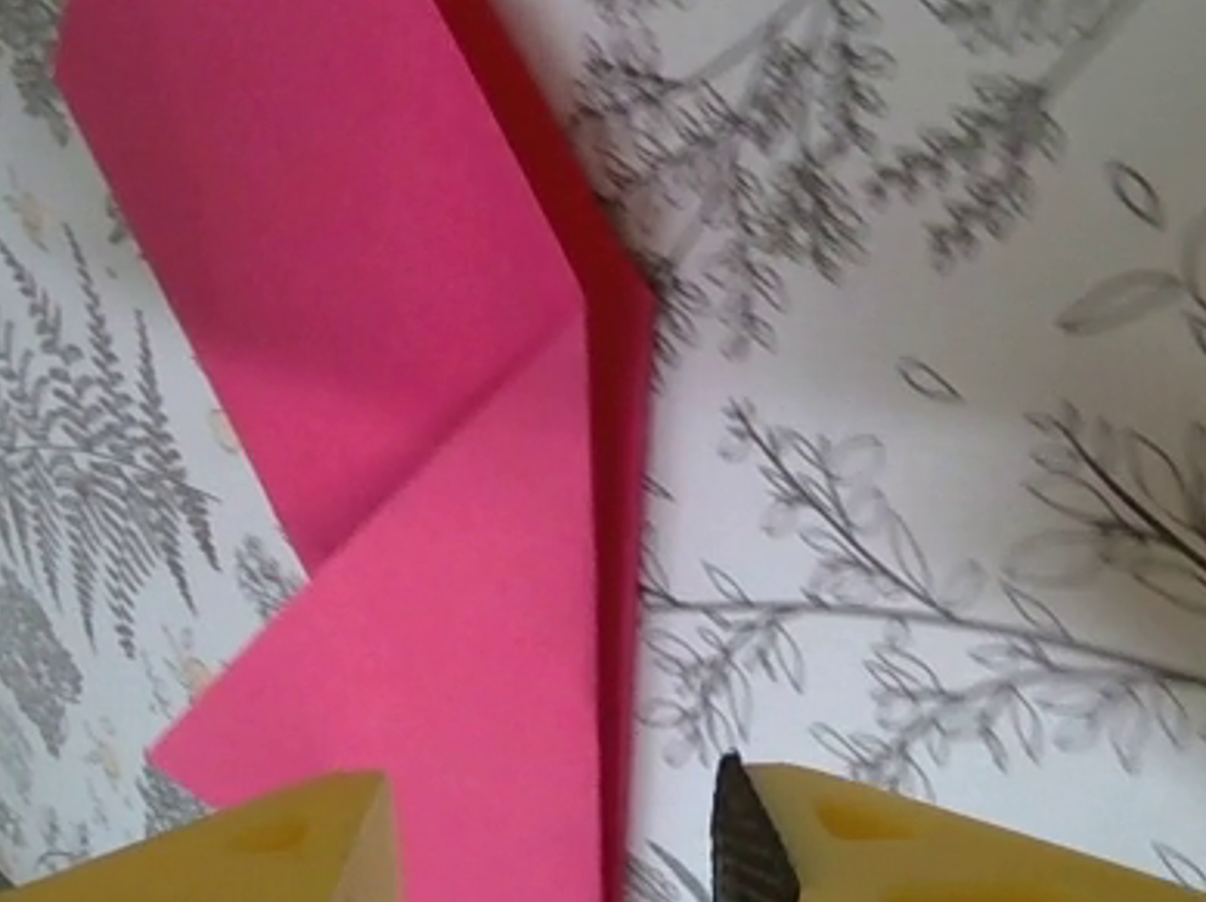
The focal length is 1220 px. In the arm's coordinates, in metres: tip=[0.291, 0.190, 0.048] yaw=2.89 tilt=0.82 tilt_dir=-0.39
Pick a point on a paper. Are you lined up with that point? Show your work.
Paper: at (410, 305)
Going straight down, the gripper lands at: (847, 628)
Error right in the image: about -0.061 m
Error up in the image: about 0.021 m
Image right, in the arm's axes = (cos(yaw), sin(yaw)) = (cos(2.89), sin(2.89)) = (-0.969, 0.249)
Image up, in the arm's axes = (-sin(yaw), cos(yaw)) = (-0.249, -0.969)
Move = error right * image right + error up * image up = -0.061 * (-0.969, 0.249) + 0.021 * (-0.249, -0.969) = (0.054, -0.036) m
New position = tip + move = (0.291, 0.190) + (0.054, -0.036) = (0.345, 0.154) m
Length of the move = sqrt(0.054^2 + (-0.036)^2) = 0.065 m
Lined up (within 0.02 m)? 0.065 >= 0.02, so no
